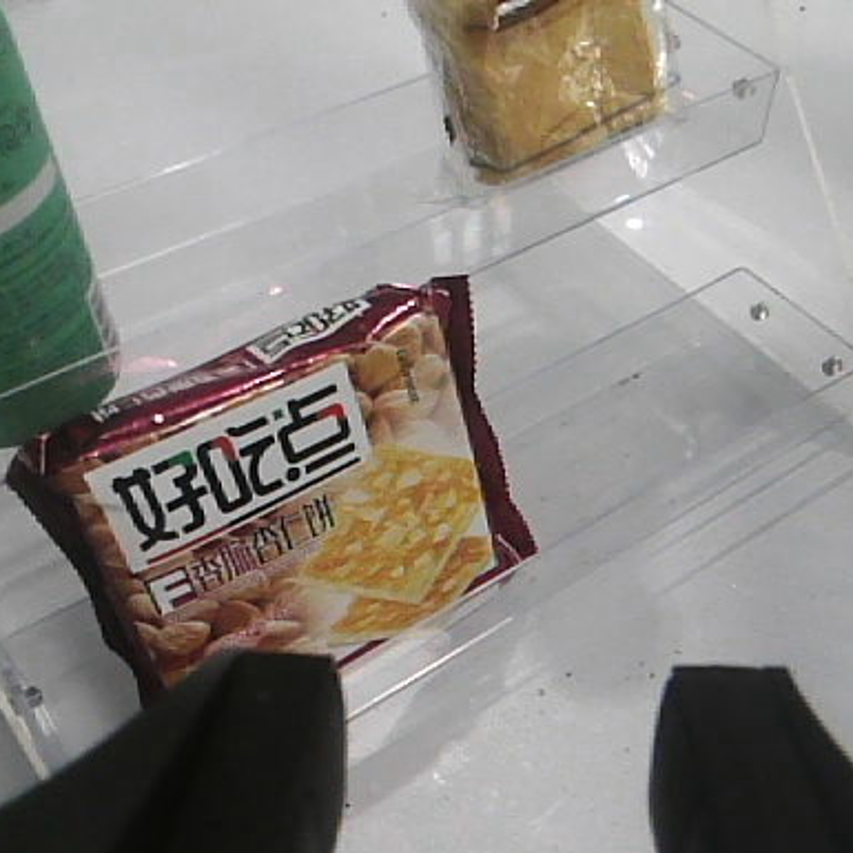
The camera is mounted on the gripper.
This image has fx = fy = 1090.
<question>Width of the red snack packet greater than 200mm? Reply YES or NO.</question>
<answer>NO.</answer>
